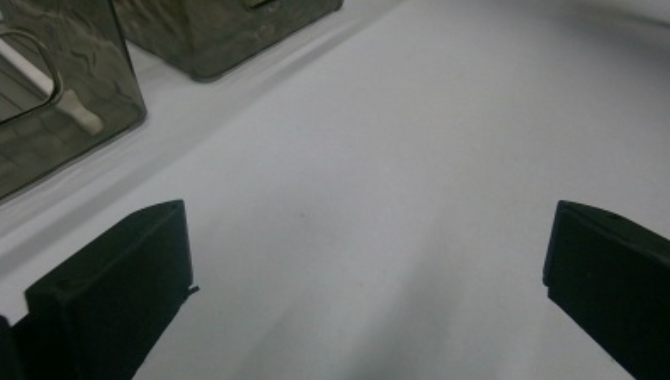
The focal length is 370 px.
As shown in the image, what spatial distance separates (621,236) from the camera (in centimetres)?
6.6

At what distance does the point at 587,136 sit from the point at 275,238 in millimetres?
204

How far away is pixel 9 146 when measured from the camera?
0.139 meters

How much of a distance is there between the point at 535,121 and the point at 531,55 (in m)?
0.086

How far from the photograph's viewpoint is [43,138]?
0.484 feet

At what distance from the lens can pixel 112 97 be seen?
0.543ft

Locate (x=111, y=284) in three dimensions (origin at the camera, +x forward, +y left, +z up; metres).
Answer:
(0.063, 0.038, -0.016)

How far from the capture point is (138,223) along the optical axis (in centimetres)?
7.7

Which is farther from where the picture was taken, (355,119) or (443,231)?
(355,119)

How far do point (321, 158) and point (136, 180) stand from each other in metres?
0.086

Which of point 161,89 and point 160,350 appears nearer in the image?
point 160,350

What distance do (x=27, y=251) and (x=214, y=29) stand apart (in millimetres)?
133

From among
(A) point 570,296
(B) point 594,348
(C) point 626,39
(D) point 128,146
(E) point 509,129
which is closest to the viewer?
(A) point 570,296

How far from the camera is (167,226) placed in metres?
0.080

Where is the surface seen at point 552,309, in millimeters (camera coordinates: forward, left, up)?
(150, -89, -49)

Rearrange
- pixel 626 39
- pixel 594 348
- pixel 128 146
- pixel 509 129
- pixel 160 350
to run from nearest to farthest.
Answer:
pixel 160 350 → pixel 594 348 → pixel 128 146 → pixel 509 129 → pixel 626 39

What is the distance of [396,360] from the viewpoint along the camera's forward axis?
0.129 metres

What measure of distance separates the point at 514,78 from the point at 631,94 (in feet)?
0.292

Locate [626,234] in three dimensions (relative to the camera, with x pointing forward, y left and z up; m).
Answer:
(0.066, -0.053, -0.008)

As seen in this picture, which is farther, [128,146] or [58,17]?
[128,146]

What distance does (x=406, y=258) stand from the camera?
15.6cm

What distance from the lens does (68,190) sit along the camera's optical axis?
15.6 centimetres

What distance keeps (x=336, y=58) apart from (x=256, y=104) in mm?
73
